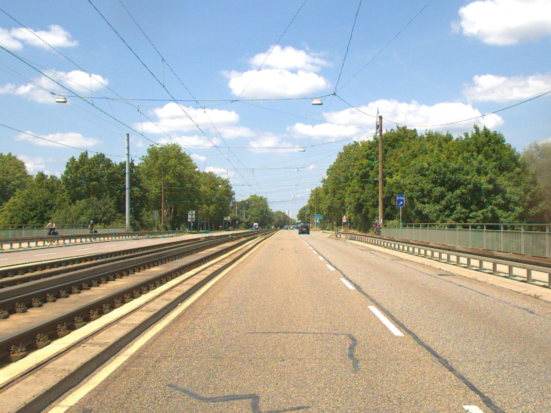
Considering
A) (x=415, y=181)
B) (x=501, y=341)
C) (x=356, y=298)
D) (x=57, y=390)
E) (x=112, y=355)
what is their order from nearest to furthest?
(x=57, y=390), (x=112, y=355), (x=501, y=341), (x=356, y=298), (x=415, y=181)

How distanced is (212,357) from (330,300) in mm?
5297

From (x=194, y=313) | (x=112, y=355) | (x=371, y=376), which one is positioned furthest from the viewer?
(x=194, y=313)

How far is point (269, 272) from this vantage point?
19389 mm

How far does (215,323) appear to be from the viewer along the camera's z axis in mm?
9558

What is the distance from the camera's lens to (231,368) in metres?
6.69

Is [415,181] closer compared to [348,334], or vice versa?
[348,334]

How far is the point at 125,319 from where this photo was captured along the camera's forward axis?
902 centimetres

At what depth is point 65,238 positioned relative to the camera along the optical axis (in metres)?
49.0

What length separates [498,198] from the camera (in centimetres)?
5093

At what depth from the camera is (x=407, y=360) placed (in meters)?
7.03

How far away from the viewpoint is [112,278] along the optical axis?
16.4 m

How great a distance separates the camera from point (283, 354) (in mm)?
7314

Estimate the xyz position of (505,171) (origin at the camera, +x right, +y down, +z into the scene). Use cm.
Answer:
(1982, -286, 5491)

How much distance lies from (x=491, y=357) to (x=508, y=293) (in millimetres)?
6984

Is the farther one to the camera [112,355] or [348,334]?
[348,334]

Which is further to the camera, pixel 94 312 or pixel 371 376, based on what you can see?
pixel 94 312

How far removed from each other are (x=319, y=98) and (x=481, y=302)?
928 inches

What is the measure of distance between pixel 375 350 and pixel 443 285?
28.1 feet

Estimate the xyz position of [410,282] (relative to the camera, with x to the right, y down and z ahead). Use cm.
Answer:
(342, 183, 1623)

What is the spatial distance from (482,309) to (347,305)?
235 cm

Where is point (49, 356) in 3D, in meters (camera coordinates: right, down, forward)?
(-2.32, 1.46, 6.70)

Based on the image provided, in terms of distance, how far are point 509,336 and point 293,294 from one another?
5.38 metres
